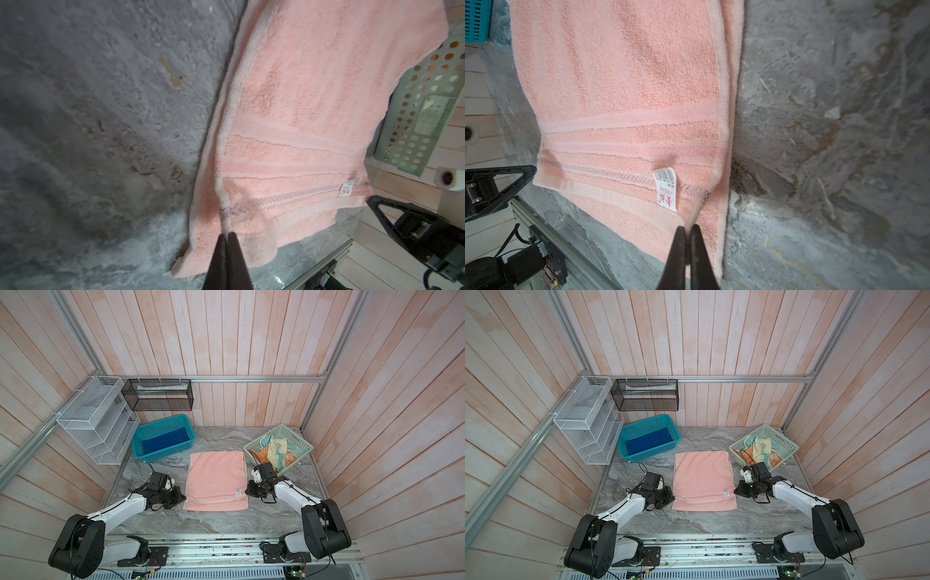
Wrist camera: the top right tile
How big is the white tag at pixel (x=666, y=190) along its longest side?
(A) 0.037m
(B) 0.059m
A
